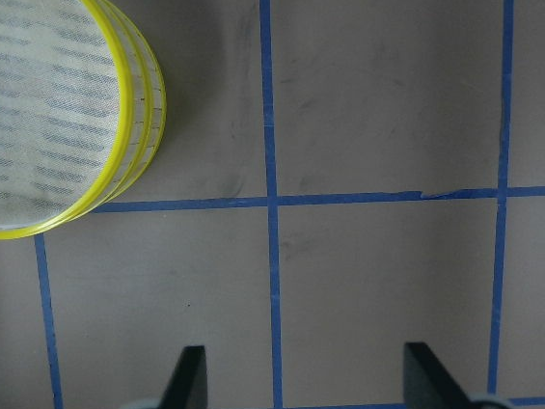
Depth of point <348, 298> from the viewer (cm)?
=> About 47.6 cm.
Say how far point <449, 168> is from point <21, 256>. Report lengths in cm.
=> About 45.2 cm.
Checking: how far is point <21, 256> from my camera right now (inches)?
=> About 18.4 in.
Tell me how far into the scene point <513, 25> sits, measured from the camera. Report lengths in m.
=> About 0.427 m.
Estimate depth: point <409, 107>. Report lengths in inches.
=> About 17.3 in.
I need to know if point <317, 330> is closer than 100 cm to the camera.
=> Yes.
